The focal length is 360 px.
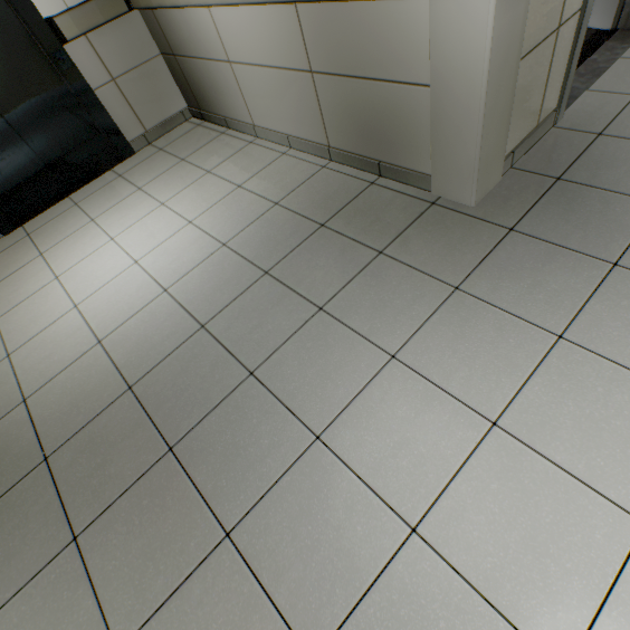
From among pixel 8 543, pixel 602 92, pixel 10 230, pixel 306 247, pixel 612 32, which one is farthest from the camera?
pixel 10 230

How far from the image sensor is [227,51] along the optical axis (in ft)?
9.57

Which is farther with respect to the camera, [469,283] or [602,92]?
[602,92]

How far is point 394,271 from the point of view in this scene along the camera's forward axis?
1964 millimetres

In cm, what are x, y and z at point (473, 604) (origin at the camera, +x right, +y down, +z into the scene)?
(49, 89, 105)

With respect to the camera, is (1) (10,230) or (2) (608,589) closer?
(2) (608,589)

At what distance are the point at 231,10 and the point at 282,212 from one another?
1.40 metres

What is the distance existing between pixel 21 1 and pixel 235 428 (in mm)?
3801

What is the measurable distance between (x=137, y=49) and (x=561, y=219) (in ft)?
13.3

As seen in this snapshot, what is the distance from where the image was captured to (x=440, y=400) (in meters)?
1.46

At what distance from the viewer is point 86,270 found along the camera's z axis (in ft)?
9.21

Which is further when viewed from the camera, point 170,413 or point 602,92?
point 602,92

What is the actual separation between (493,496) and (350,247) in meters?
1.49

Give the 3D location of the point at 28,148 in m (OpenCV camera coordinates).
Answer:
(-2.67, -1.55, 3.50)

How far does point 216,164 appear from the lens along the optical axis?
333cm

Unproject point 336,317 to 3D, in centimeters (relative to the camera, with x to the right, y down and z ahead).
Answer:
(12, 2, 188)

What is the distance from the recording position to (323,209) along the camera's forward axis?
2.49 metres

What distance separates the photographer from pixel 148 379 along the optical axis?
197 cm

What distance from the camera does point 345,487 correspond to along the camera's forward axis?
135 centimetres

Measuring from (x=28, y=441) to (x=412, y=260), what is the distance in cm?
228

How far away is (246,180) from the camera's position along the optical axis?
3011 mm

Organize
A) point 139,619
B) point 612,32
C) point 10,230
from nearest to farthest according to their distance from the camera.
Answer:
point 139,619 < point 612,32 < point 10,230

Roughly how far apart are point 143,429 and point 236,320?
726 millimetres
